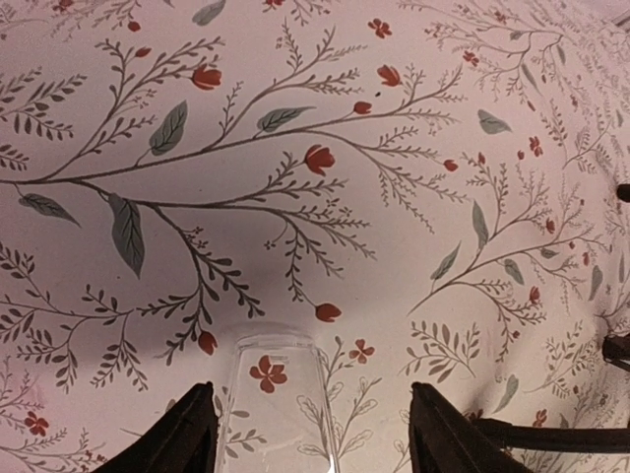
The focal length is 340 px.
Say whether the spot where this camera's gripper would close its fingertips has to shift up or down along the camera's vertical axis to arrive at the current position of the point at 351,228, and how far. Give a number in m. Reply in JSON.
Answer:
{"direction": "up", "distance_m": 0.054}

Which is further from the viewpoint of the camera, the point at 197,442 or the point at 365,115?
the point at 365,115

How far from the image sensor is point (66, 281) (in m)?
0.127

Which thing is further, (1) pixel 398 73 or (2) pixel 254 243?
(1) pixel 398 73

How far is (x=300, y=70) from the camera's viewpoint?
0.560 ft

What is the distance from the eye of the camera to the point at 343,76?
6.93 inches

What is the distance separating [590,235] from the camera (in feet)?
0.696

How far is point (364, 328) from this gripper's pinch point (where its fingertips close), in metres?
0.068

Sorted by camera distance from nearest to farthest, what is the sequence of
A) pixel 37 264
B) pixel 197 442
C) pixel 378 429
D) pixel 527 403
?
pixel 197 442 → pixel 37 264 → pixel 378 429 → pixel 527 403

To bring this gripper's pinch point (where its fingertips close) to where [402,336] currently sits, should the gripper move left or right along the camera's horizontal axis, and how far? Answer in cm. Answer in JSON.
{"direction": "right", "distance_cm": 4.5}

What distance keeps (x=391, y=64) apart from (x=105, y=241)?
0.187m

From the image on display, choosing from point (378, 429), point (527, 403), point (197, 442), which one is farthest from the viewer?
point (527, 403)

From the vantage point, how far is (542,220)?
0.649ft

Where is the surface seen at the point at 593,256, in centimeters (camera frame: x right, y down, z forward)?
(23.3, 2.1, 21.0)

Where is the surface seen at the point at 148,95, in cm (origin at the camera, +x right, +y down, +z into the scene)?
(-8.4, -7.0, 14.9)

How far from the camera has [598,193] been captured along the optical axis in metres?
0.225

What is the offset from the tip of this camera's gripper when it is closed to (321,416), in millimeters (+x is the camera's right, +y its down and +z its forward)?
(4, 37, 52)

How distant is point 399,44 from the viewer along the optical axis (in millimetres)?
190

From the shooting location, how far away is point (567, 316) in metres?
0.193

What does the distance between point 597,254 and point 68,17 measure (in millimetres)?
429

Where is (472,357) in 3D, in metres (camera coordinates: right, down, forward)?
(0.092, 0.072, 0.169)

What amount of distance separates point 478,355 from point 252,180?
15.8 cm

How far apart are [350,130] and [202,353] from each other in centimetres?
13.3

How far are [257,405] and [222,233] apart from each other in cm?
8.1

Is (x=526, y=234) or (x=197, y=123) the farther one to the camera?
(x=526, y=234)

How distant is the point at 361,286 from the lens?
6.29 inches

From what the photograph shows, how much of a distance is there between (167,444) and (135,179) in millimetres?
121
